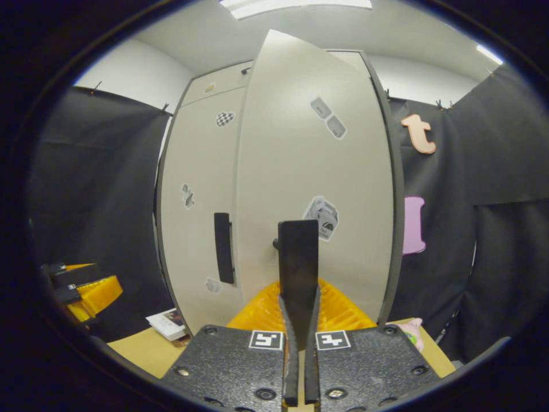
What distance separates point 215,114 from the camera?
37.0 cm
Please estimate how far point 164,170 lies from point 210,227.
21.7 cm
which is nearer, point 288,280 or point 210,227
point 288,280
Camera-to-point 156,134 range?
95.3 cm
Is the camera more than 160 cm away from point 163,306?
no
How long would a straight line from point 164,120 to point 163,306 be?
143.1 cm
